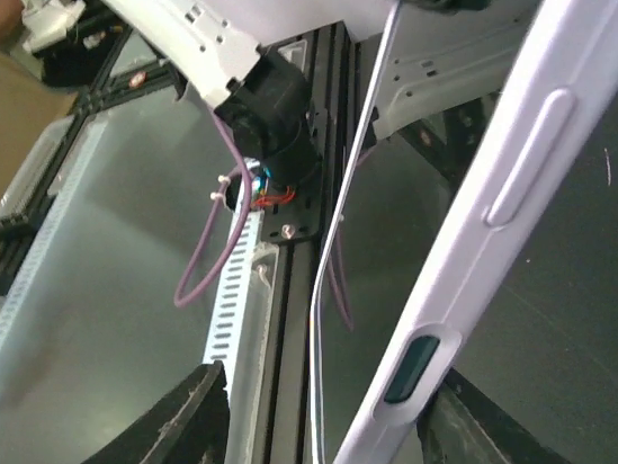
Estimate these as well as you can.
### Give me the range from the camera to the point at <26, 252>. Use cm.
roughly 69.6cm

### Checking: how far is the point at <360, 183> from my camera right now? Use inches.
roughly 19.4in

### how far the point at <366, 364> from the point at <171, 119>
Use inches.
roughly 21.7in

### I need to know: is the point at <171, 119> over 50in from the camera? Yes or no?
no

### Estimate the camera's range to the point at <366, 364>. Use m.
roughly 0.373m

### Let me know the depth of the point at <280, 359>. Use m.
roughly 0.413m

